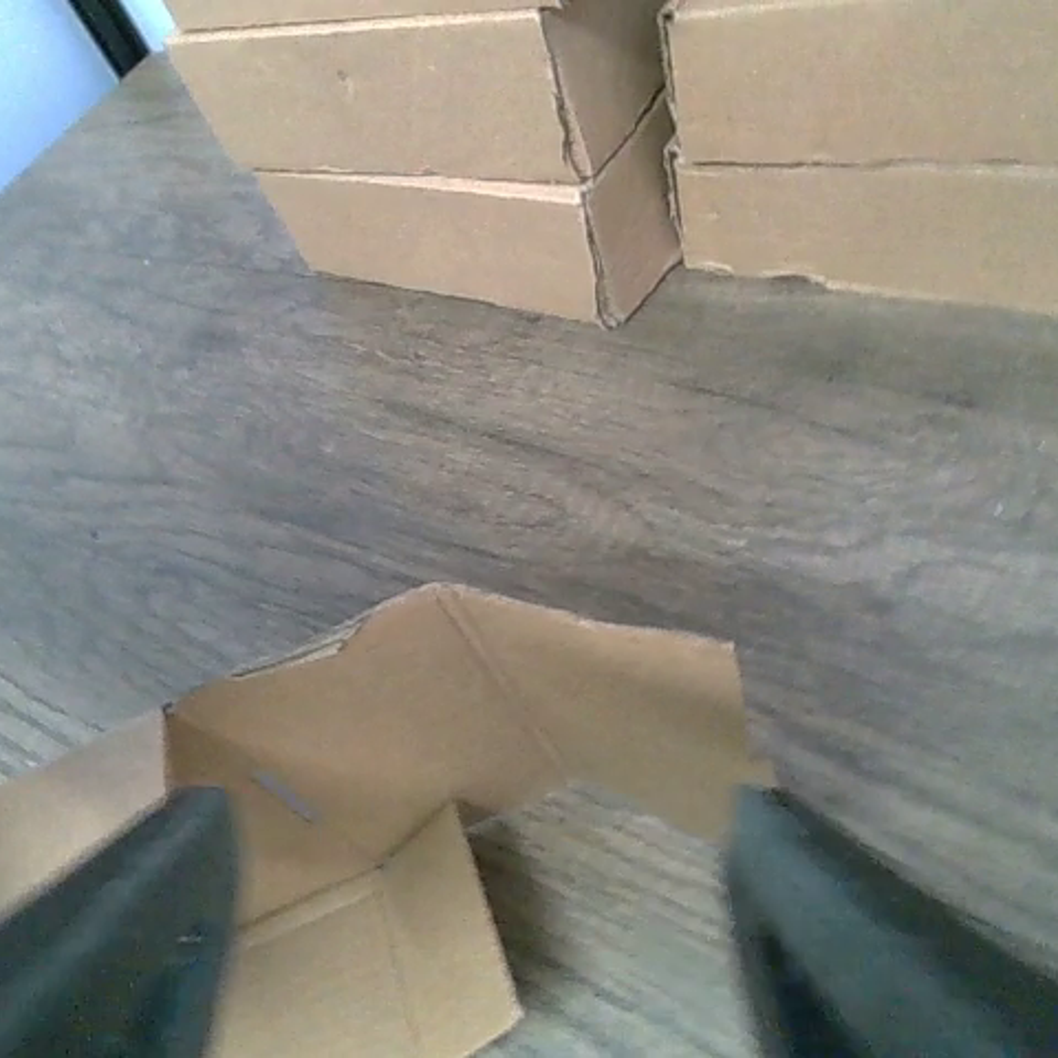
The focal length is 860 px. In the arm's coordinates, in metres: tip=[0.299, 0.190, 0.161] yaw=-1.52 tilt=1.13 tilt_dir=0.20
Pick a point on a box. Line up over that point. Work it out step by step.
Box: pixel (459, 695)
Where the gripper would land: (672, 1037)
Offset right in the image ≈ -0.032 m
Offset up in the image ≈ 0.063 m
Image right, in the arm's axes = (cos(yaw), sin(yaw)) = (cos(-1.52), sin(-1.52)) = (0.051, -0.999)
Image up, in the arm's axes = (-sin(yaw), cos(yaw)) = (0.999, 0.051)
Move = offset right × image right + offset up × image up = -0.032 × (0.051, -0.999) + 0.063 × (0.999, 0.051) = (0.061, 0.035) m
Goal = tip + move = (0.299, 0.190) + (0.061, 0.035) = (0.360, 0.225) m
Distance to move = √(0.061² + 0.035²) = 0.070 m
Already lined up (within 0.02 m)? 0.070 ≥ 0.02, so no
